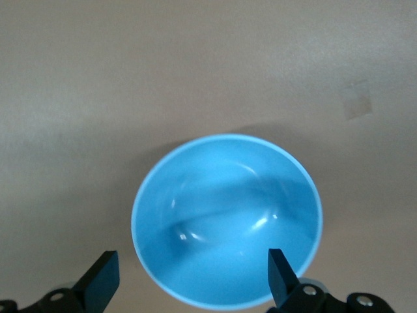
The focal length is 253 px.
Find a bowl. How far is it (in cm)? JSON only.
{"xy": [227, 220], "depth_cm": 22.4}
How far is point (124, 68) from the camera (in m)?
0.203
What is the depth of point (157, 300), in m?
0.250
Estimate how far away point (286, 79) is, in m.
0.209
